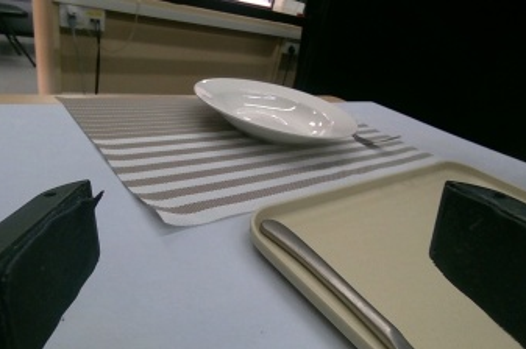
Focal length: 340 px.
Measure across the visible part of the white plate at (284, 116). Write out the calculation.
Physical size ~ 19.0 cm
Opposite edges: (197, 94), (353, 133)
Size in the image = sqrt((353 - 197)**2 + (133 - 94)**2) = 161 px
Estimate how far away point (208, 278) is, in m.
0.200
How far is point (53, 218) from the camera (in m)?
0.071
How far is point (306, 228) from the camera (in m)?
0.261
